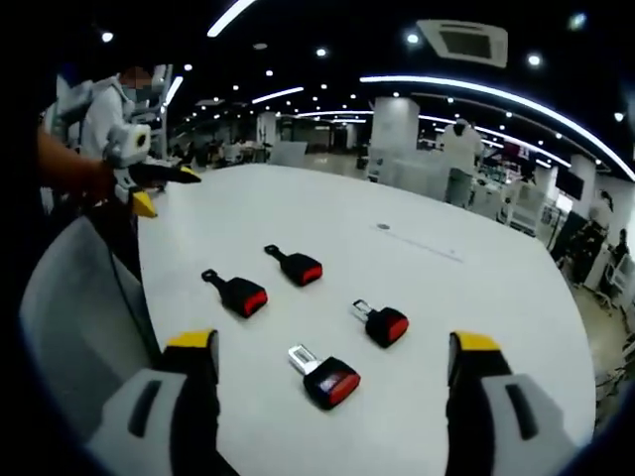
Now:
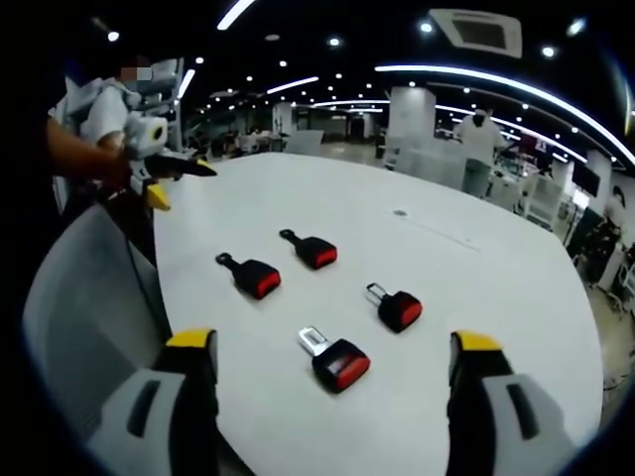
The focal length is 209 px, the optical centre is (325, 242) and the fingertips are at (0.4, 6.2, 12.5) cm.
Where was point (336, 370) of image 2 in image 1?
[327, 387]
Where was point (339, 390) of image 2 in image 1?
[331, 406]
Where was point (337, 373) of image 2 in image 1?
[329, 390]
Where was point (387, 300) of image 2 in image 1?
[374, 317]
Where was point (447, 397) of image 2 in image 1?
[446, 397]
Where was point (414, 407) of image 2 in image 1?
[405, 418]
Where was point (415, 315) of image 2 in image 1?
[402, 331]
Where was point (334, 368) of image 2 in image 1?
[326, 385]
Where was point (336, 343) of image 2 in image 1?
[326, 361]
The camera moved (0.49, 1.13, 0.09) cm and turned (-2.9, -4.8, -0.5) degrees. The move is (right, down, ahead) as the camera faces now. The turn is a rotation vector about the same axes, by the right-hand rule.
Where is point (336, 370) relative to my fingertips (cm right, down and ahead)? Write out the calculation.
Match in image 1: (327, 387)
Lens distortion: too large to triangulate
Depth ≈ 17.7 cm
Right of the camera ≈ 1.1 cm
Down from the camera ≈ 12.5 cm
From the fingertips = (right, down, depth) − fingertips = (1.1, 12.5, 17.7) − (0.4, 6.2, 12.5) = (0.7, 6.3, 5.2) cm
Would the fingertips close on that exact spot? no
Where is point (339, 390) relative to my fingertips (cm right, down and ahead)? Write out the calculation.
Match in image 1: (331, 406)
Lens distortion: too large to triangulate
Depth ≈ 17.1 cm
Right of the camera ≈ 1.4 cm
Down from the camera ≈ 14.7 cm
From the fingertips = (right, down, depth) − fingertips = (1.4, 14.7, 17.1) − (0.4, 6.2, 12.5) = (1.0, 8.5, 4.6) cm
Would the fingertips close on that exact spot? no
